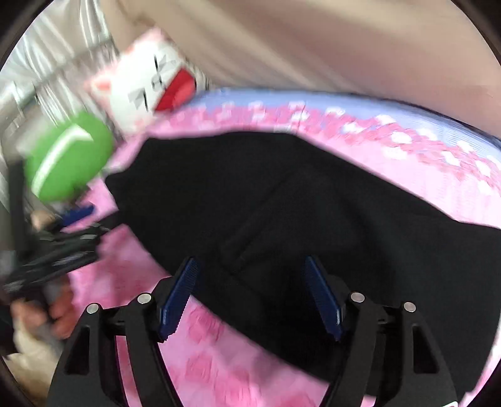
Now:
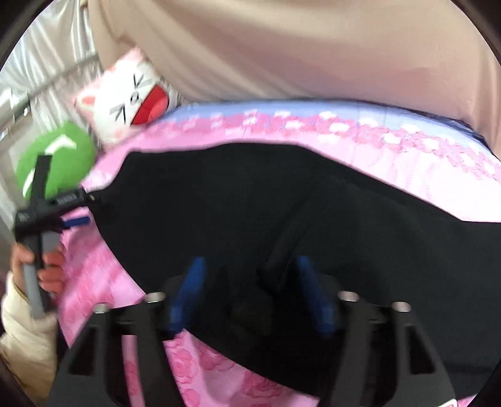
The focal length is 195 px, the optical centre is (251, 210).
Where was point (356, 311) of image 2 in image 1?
on the gripper
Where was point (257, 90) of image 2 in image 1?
[304, 80]
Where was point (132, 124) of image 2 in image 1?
[156, 112]
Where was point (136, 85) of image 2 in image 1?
[158, 67]
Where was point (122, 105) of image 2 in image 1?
[142, 90]
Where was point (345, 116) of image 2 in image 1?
[404, 124]
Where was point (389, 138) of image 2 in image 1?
[450, 159]
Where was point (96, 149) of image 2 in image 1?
[114, 139]
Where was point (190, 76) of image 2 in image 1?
[222, 59]
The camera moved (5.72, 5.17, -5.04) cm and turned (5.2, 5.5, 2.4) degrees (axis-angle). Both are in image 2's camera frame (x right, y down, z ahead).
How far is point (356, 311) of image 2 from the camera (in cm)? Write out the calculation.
Match in image 1: it moves with the camera, so can't triangulate
Estimated depth ≈ 6.1 cm
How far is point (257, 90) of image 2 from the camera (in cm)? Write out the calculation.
Match in image 1: (304, 80)
Lens distortion: too large to triangulate
Estimated depth ≈ 47.5 cm
